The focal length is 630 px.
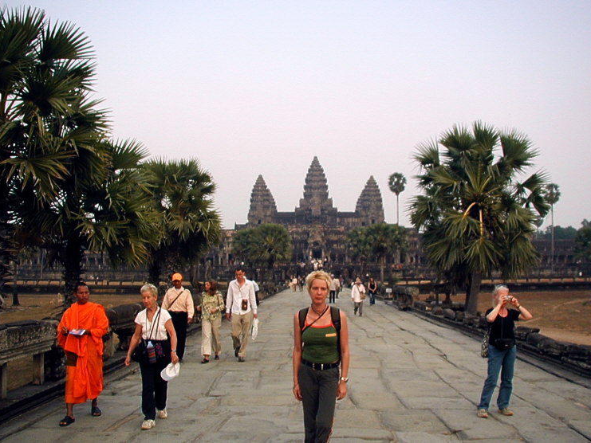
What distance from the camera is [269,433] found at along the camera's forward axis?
19.2 ft

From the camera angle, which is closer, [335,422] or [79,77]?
[335,422]

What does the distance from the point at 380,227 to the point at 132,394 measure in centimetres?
5527

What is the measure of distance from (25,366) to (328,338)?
910 cm

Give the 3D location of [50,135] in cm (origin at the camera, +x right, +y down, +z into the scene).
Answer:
(-336, -118, 871)

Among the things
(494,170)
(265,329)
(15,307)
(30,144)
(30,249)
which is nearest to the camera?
(30,144)

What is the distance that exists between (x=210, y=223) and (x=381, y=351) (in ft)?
27.0

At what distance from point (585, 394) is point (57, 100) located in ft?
25.8

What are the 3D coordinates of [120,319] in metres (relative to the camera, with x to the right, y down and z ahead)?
(-2.75, 1.54, 9.98)

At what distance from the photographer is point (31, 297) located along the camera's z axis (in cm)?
4545

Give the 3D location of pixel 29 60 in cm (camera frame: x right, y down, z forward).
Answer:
(-362, -220, 862)

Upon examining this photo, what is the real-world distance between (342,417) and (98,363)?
8.42 ft

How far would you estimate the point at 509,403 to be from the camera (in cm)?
702

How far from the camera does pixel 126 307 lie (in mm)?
10275

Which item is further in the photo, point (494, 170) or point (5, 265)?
point (494, 170)

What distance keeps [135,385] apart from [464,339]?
8023 millimetres

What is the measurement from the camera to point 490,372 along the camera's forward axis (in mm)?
6557

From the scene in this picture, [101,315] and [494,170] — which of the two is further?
[494,170]

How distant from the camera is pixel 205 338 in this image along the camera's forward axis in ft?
34.2

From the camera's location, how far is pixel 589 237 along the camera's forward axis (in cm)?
5458

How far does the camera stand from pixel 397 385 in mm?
8226

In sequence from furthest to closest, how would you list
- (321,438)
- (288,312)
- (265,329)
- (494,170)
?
(288,312)
(494,170)
(265,329)
(321,438)

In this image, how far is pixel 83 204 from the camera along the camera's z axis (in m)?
10.5
